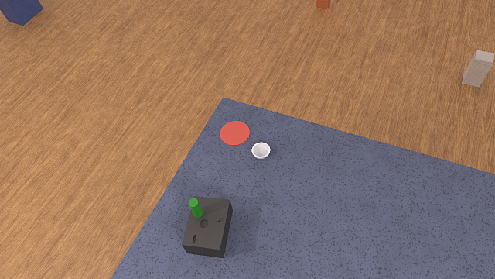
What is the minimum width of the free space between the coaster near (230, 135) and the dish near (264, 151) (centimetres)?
4 cm
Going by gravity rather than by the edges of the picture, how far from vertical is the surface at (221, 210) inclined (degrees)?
90°
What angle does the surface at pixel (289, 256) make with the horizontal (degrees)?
0°
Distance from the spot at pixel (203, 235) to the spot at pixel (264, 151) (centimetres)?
36 cm
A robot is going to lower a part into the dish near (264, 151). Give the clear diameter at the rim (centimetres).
5 cm
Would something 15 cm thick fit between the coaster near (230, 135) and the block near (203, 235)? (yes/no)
yes
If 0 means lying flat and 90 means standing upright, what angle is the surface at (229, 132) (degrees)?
0°
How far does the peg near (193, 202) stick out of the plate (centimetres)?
7 cm
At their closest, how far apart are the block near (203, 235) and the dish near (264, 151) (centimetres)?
19 cm
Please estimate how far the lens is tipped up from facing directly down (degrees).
36°
